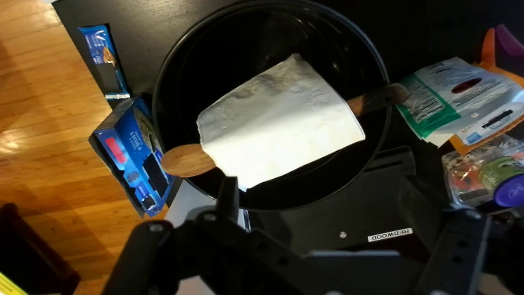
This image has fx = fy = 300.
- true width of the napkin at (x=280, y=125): 0.159 metres.
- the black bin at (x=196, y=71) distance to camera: 0.413 metres.
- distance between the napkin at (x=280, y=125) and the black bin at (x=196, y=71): 0.163 metres.
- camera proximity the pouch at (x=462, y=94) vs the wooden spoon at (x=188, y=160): The wooden spoon.
